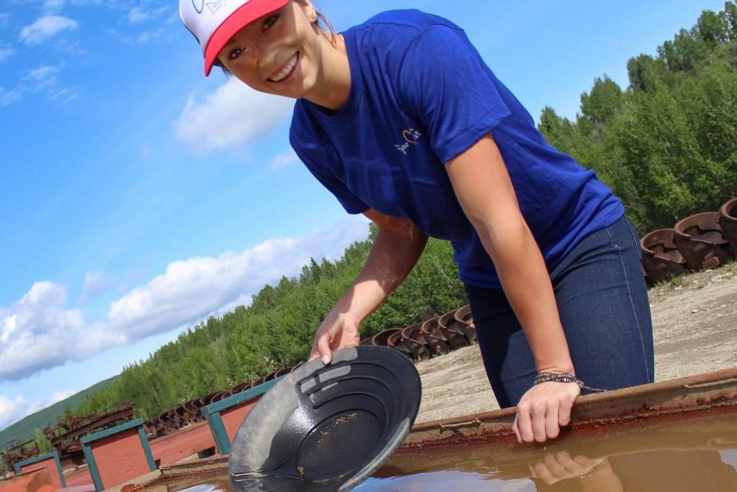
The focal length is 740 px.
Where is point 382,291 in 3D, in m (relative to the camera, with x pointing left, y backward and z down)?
(-0.04, -2.28, 0.14)

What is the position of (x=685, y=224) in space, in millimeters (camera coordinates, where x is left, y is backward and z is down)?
(-5560, -13336, -377)

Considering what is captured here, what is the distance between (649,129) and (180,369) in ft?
116

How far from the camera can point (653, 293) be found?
13.3 meters

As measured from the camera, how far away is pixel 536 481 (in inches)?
59.5

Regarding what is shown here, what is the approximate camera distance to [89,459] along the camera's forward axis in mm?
6186

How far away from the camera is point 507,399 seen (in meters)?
2.05

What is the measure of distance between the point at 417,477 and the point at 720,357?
5.44 m

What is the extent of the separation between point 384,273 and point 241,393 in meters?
2.74

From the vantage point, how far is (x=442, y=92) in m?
1.52

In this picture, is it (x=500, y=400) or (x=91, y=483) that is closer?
(x=500, y=400)

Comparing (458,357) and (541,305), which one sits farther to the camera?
(458,357)

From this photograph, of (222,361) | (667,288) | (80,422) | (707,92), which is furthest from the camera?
(222,361)

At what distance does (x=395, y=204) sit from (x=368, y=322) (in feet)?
107

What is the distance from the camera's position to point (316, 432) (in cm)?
208

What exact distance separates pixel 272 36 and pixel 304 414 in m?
1.06

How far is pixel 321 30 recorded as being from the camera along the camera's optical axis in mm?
1726

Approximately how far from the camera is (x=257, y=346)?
4276 cm

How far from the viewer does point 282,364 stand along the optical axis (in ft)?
135

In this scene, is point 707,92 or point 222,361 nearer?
point 707,92

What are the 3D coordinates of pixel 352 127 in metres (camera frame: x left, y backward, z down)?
(0.04, -1.76, -0.28)

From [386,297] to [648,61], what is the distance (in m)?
75.1

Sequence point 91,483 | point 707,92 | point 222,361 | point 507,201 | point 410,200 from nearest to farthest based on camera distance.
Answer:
point 507,201 → point 410,200 → point 91,483 → point 707,92 → point 222,361
